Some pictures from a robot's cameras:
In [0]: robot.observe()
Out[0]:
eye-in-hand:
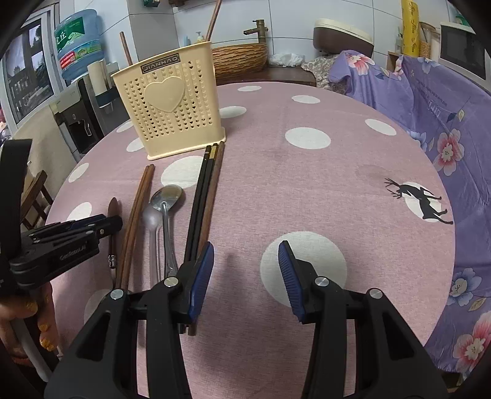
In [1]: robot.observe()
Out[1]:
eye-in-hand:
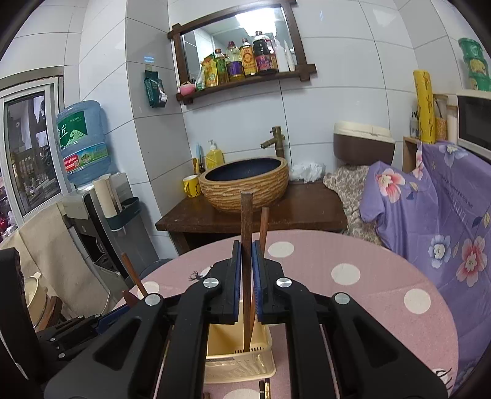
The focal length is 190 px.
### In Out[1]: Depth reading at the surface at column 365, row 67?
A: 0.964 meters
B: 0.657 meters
B

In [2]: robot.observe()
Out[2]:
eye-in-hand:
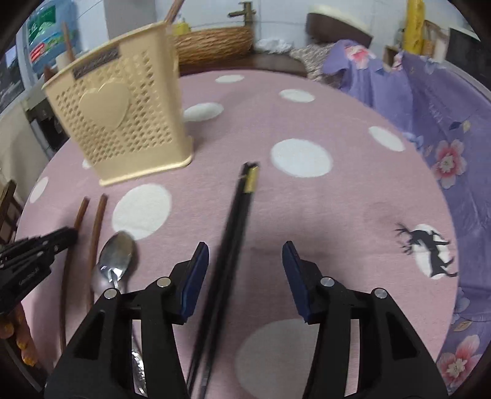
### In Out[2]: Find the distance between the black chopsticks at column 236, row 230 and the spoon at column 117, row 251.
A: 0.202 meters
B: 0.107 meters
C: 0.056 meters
B

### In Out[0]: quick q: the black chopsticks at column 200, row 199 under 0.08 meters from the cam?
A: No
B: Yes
A

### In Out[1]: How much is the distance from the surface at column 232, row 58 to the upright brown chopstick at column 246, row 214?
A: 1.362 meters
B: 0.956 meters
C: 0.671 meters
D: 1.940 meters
B

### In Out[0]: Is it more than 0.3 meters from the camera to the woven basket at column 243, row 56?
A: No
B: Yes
B

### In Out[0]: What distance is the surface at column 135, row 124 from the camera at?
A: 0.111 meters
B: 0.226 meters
B

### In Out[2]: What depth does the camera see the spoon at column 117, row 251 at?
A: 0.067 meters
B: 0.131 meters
B

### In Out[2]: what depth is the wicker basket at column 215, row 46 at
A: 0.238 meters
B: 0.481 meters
B

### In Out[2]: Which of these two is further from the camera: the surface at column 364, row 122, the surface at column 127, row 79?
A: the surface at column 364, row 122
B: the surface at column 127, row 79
A

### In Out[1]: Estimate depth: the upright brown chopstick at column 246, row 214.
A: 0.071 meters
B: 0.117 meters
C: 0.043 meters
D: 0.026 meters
B

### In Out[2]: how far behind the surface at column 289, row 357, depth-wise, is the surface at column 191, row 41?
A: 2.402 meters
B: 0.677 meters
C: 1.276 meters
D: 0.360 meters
D

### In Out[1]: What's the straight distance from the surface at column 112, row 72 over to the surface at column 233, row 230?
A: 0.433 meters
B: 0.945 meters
B

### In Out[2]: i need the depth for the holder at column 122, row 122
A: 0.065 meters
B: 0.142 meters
B

